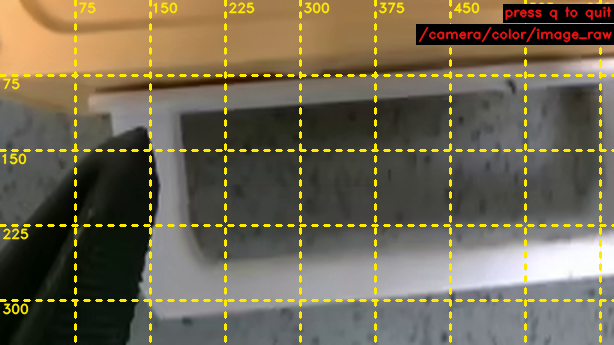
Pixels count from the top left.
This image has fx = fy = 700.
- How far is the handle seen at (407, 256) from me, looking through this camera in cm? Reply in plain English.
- The camera is 17.7 cm from the handle seen at (407, 256).
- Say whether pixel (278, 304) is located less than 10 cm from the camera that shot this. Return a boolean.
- false
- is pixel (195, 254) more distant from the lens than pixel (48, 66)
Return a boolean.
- true
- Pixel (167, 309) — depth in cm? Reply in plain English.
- Approximately 17.6 cm.
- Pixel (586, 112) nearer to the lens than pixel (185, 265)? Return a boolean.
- false
